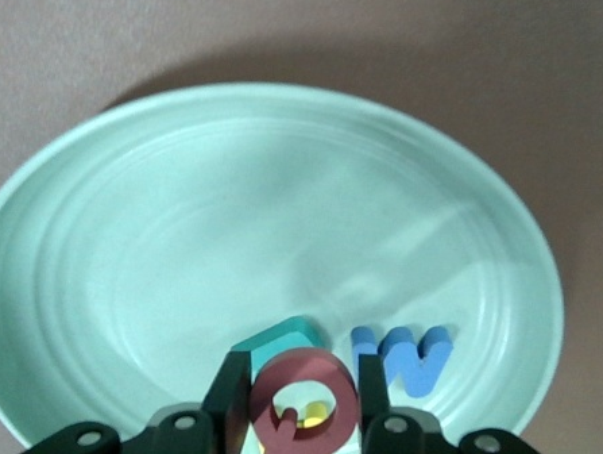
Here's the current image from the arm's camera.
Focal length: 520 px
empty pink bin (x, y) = Empty pink bin not visible.
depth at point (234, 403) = 0.138 metres.
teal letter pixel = (285, 337)
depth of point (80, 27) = 0.151 metres.
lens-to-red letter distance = 0.148 metres.
